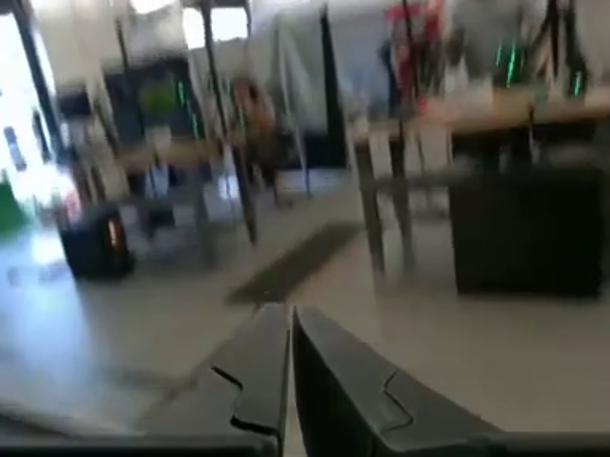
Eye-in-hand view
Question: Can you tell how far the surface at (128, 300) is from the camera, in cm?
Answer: 283.9

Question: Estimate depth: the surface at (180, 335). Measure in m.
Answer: 2.348

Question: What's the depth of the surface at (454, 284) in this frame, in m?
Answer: 2.814

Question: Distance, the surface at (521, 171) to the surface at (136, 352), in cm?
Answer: 194.5

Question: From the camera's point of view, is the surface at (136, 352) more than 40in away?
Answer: Yes.

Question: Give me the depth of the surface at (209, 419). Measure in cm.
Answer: 6.0

